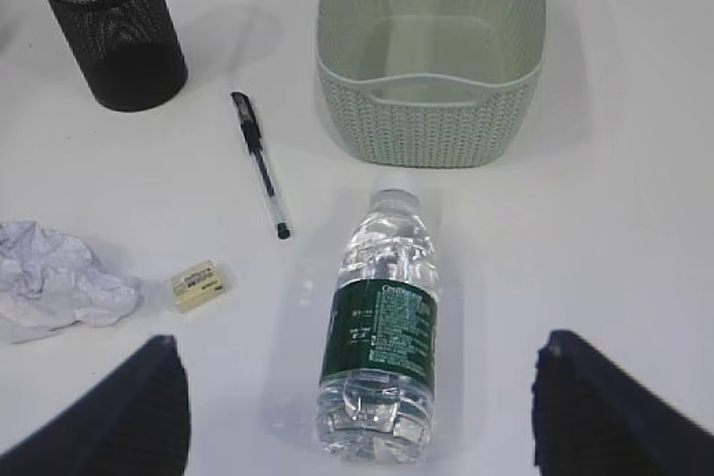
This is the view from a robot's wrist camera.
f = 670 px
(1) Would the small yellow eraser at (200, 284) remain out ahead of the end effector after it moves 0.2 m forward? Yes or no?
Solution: yes
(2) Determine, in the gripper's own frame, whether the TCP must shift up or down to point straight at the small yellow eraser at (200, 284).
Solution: down
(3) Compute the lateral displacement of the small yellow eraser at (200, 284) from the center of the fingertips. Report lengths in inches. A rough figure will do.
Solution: left: 4
